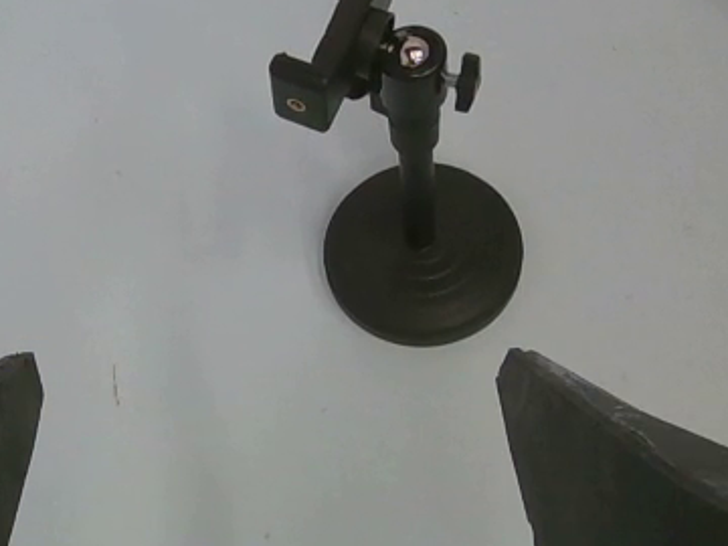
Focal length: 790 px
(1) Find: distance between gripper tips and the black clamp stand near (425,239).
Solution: 29.7 cm in a straight line.
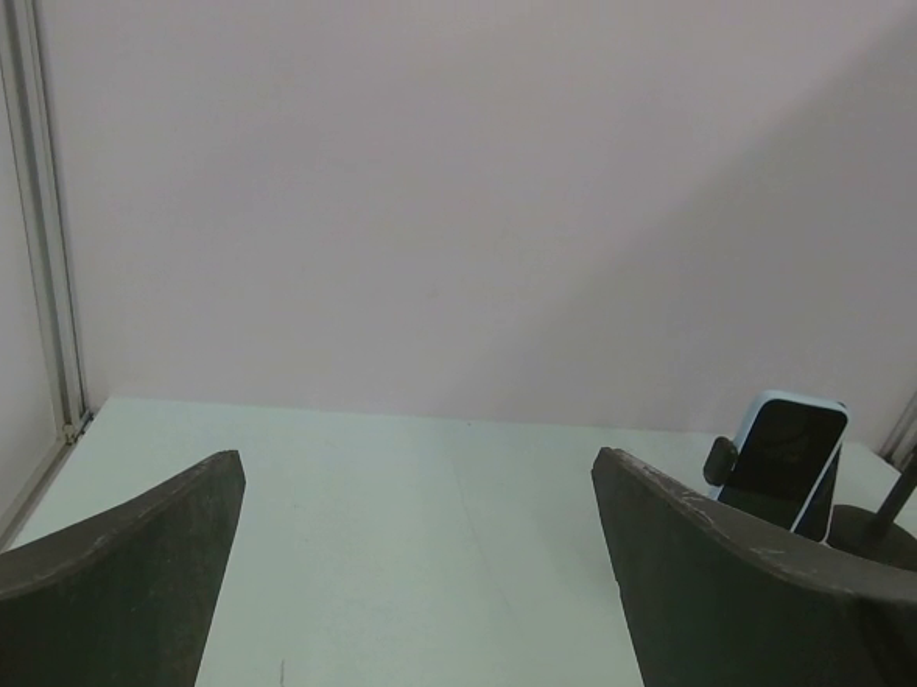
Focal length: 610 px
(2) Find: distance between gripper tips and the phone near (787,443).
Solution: 42.6 cm in a straight line.
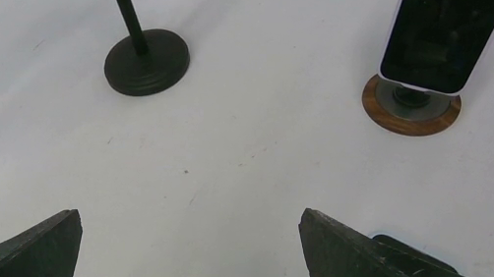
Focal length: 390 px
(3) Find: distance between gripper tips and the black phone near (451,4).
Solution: 29.1 cm in a straight line.
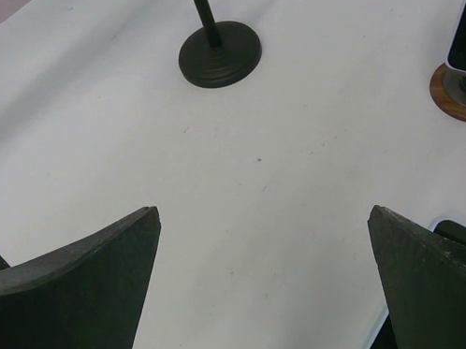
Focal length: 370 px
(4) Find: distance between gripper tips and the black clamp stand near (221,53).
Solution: 37.1 cm in a straight line.
